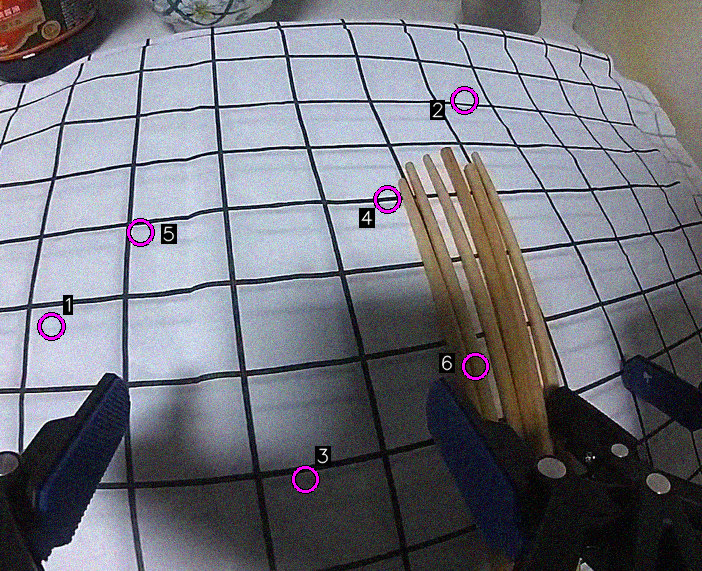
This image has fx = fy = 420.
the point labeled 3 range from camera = 14 centimeters
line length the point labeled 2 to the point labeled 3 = 25 centimeters
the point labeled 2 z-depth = 27 centimeters
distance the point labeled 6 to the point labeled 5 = 16 centimeters
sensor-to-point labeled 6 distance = 17 centimeters
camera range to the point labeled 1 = 14 centimeters
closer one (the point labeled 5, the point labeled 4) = The point labeled 5
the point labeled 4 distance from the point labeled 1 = 17 centimeters
